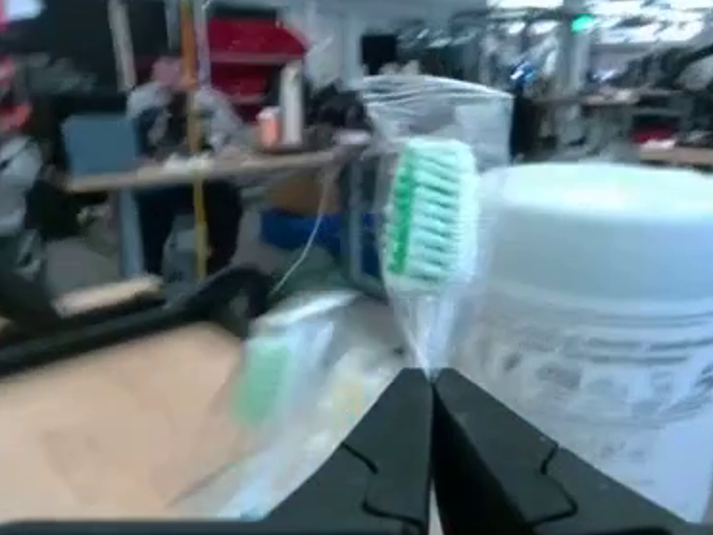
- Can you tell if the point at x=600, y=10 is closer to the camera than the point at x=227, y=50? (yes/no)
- No.
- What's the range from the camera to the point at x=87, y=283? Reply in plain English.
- It's 3.10 m away.
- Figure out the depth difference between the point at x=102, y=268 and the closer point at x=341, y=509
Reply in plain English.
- Around 3.28 m, I think.
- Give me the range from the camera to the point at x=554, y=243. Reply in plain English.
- Looks like 0.20 m.
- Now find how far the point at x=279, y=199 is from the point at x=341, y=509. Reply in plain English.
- Roughly 3.73 m in a straight line.
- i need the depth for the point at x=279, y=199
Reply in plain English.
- I'd estimate 3.74 m.
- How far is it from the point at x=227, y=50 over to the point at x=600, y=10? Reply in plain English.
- I'd say 3.10 m.
